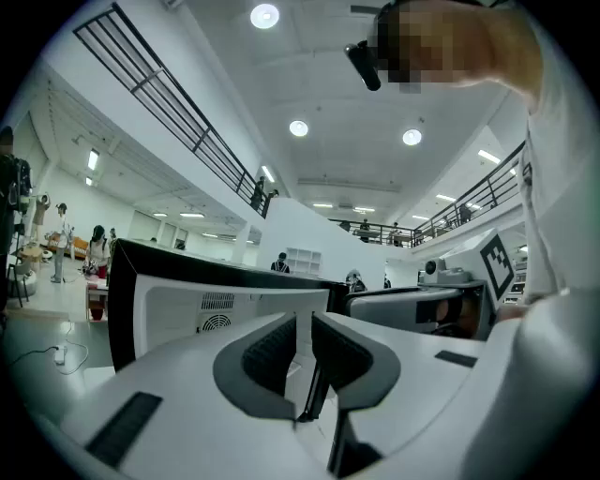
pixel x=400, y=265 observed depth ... 4.7 metres.
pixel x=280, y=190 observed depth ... 5.6 metres.
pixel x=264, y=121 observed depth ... 3.2 metres.
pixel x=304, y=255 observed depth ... 3.8 metres.
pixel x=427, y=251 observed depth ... 3.7 metres.
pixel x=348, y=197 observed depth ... 5.9 metres.
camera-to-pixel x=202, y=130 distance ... 2.0 metres.
